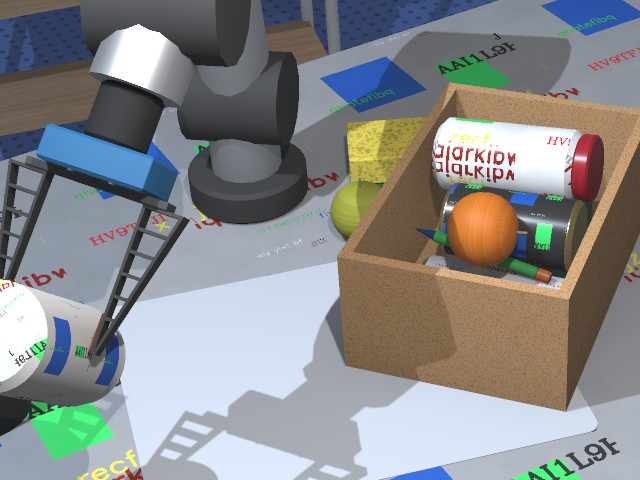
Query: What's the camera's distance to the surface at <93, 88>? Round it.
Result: About 2.7 m.
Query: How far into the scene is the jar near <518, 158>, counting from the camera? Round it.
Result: About 1.5 m.
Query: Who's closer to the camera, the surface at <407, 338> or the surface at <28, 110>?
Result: The surface at <407, 338>.
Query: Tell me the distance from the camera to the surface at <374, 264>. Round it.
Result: About 1.4 m.
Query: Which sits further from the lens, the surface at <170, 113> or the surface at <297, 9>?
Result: The surface at <297, 9>.
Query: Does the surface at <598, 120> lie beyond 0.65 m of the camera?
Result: Yep.
